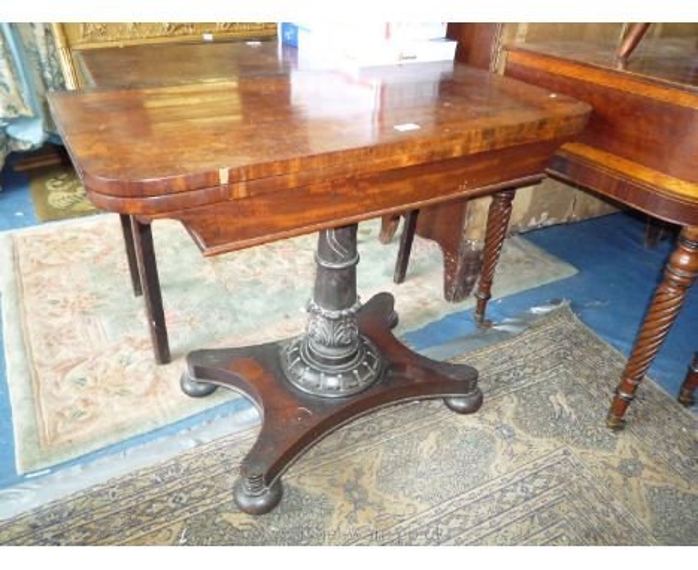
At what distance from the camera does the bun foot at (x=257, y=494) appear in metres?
1.46 meters
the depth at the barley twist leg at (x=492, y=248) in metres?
1.83 meters
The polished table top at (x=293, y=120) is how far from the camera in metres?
1.23 meters
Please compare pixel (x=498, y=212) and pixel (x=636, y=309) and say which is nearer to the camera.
Pixel (x=498, y=212)
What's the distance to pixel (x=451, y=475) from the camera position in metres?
1.57 meters
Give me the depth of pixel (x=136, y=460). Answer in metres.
1.56 meters
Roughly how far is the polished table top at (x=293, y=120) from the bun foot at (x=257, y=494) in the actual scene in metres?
0.70 meters
